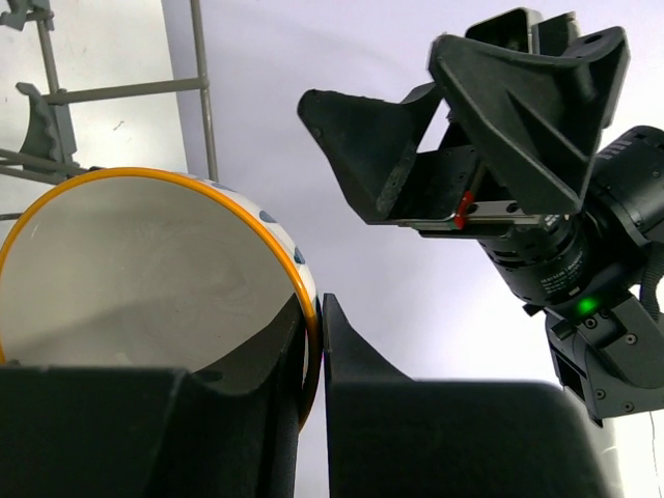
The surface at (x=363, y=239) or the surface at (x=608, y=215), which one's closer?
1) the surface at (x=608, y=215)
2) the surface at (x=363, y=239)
1
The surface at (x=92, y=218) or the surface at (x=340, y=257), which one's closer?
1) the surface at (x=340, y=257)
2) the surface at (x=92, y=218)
2
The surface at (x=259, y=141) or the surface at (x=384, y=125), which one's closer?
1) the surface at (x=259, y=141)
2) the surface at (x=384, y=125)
2
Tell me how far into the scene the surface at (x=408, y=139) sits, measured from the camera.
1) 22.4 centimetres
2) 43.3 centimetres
1
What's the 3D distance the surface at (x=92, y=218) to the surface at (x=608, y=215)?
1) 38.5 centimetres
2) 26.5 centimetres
2
